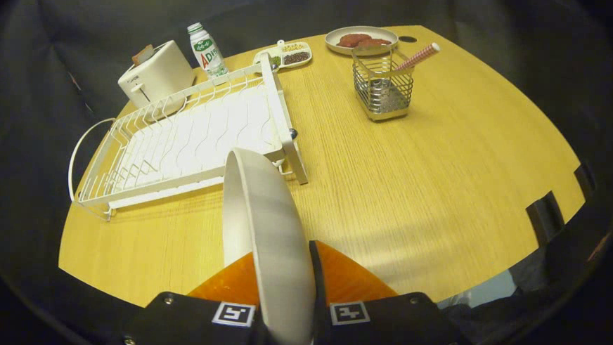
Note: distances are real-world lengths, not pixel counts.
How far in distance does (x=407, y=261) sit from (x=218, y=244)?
0.206 meters

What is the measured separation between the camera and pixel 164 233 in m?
0.264

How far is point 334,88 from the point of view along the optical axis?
0.400 m

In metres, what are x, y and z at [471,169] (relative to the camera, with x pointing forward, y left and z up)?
(0.238, -0.209, -0.001)

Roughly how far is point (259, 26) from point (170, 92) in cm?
45.8

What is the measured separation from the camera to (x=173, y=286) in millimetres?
212

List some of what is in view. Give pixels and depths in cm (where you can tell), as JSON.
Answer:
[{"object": "basket", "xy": [381, 85], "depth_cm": 28.7}, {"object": "plate", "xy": [267, 223]}, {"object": "dish rack", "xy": [192, 138], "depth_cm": 38.5}]

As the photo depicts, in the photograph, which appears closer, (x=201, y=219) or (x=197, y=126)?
(x=201, y=219)

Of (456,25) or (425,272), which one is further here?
(456,25)

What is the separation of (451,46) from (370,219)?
0.615m

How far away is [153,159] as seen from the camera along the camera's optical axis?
37.2cm

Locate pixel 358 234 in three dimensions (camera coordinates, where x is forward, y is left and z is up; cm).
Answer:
(22.5, -5.3, -7.3)

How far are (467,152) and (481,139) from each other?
47mm

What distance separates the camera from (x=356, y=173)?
27.2 centimetres

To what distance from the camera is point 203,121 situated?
0.412 meters

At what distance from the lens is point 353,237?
224mm

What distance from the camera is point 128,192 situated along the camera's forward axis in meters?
0.250

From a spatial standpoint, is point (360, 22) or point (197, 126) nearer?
point (197, 126)
